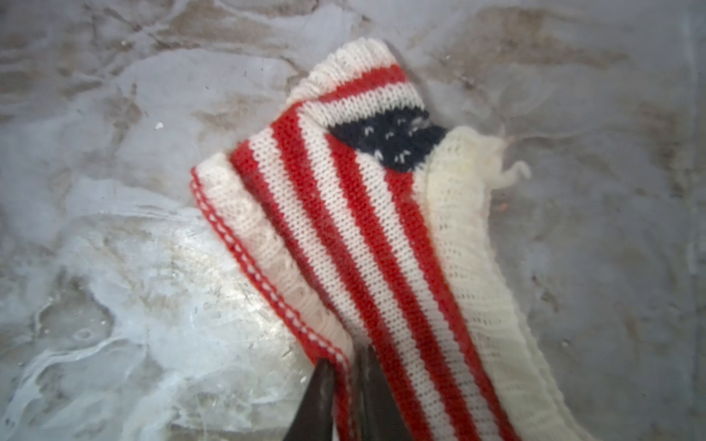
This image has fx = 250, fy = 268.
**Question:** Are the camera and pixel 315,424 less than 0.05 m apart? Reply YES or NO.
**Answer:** NO

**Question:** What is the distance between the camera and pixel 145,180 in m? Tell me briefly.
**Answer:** Roughly 0.105 m from the viewpoint.

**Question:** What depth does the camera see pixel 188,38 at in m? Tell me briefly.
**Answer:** About 0.103 m from the camera.

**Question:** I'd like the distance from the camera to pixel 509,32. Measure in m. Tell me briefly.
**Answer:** Approximately 0.094 m.

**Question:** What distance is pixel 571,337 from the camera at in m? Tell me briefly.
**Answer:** Looks like 0.094 m.

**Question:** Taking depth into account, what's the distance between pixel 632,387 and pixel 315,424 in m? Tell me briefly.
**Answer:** Just about 0.120 m.

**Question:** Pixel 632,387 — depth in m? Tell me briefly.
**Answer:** About 0.093 m.

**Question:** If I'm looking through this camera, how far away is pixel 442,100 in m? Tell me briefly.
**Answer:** It's 0.096 m away.

